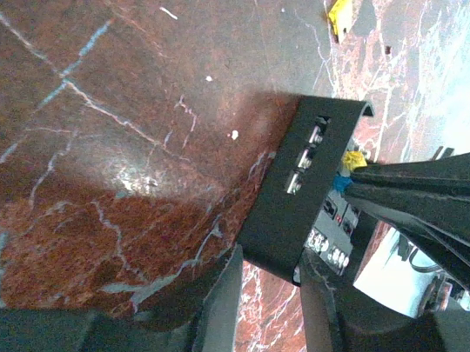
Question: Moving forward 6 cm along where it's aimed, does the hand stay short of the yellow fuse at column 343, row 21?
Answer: Yep.

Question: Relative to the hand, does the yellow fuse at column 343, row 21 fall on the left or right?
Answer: Right.

